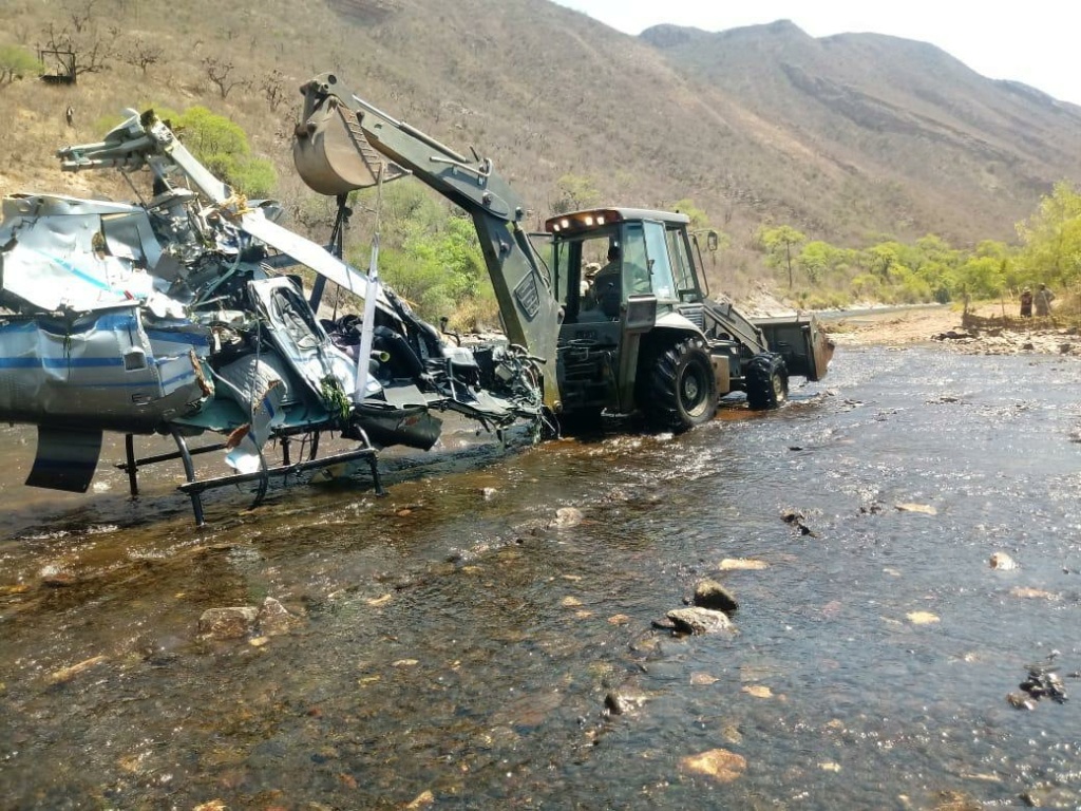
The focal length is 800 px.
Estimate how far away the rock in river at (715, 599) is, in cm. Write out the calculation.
Edges: (693, 593), (738, 604)
Physical size ≈ 24.8 cm
Size in the image = √((738 - 693)² + (604 - 593)²) = 46 px
Depth = focal length × physical size / size in the image = 800 × 24.8 / 46 = 431.3 cm
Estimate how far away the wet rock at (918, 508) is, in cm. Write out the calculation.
Edges: (895, 505), (936, 511)
Physical size ≈ 31.4 cm
Size in the image = √((936 - 895)² + (511 - 505)²) = 41 px
Depth = focal length × physical size / size in the image = 800 × 31.4 / 41 = 612.7 cm
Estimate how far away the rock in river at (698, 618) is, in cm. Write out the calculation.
Edges: (667, 620), (730, 620)
Physical size ≈ 31.5 cm
Size in the image = 730 - 667 = 63 px
Depth = focal length × physical size / size in the image = 800 × 31.5 / 63 = 400.0 cm
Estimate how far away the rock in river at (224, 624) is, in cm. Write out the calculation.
Edges: (198, 624), (258, 620)
Physical size ≈ 31.1 cm
Size in the image = √((258 - 198)² + (624 - 620)²) = 60 px
Depth = focal length × physical size / size in the image = 800 × 31.1 / 60 = 414.7 cm
